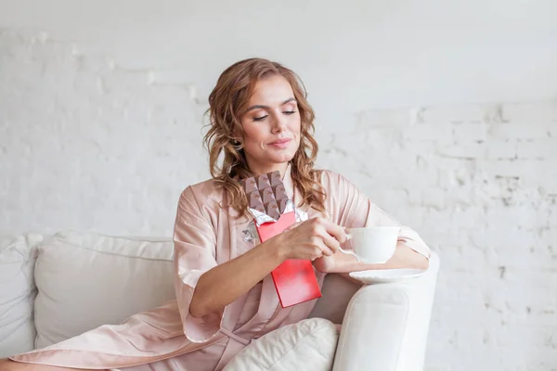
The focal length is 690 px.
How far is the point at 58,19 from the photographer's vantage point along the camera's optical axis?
3270mm

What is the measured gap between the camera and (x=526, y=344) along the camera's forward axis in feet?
8.81

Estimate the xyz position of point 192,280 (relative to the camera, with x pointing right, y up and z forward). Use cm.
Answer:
(-21, -23, 168)

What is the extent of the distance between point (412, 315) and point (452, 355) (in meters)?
1.39

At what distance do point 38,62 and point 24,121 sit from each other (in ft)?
0.97

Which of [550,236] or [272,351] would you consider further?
[550,236]

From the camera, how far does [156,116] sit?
3146 mm

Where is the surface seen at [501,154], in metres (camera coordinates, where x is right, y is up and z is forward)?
(0.88, 0.12, 2.70)

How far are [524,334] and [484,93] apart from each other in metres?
0.96

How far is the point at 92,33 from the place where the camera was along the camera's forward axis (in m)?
3.22

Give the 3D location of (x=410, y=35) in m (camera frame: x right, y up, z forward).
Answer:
(0.54, 0.61, 2.79)

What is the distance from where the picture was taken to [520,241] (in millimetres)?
2689

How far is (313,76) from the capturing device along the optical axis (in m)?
2.92

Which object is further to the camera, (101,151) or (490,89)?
(101,151)

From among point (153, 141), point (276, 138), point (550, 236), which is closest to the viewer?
point (276, 138)

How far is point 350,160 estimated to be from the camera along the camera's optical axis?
9.48 ft

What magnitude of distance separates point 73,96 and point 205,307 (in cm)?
194

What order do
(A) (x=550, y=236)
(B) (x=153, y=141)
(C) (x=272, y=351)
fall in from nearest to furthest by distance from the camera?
(C) (x=272, y=351) < (A) (x=550, y=236) < (B) (x=153, y=141)

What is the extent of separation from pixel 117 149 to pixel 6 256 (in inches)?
38.3

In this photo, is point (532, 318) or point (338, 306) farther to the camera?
point (532, 318)

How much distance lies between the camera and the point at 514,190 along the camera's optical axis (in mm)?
2693

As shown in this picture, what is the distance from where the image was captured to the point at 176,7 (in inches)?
123

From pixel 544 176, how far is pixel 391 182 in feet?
1.94
